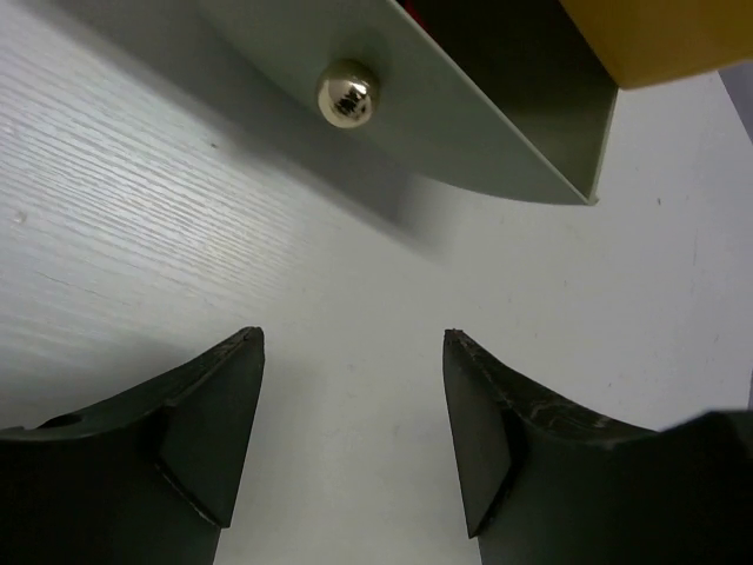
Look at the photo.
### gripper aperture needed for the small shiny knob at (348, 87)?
0.022 meters

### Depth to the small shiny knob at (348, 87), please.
0.159 meters

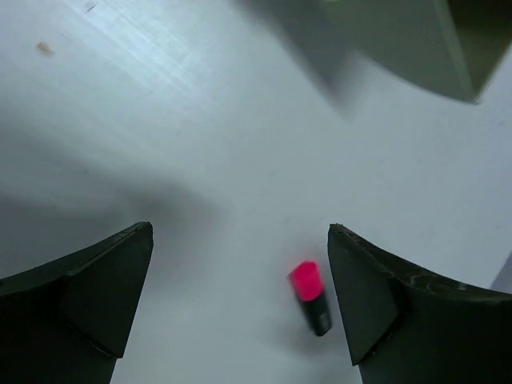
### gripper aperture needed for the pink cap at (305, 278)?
0.029 meters

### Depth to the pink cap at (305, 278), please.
0.287 meters

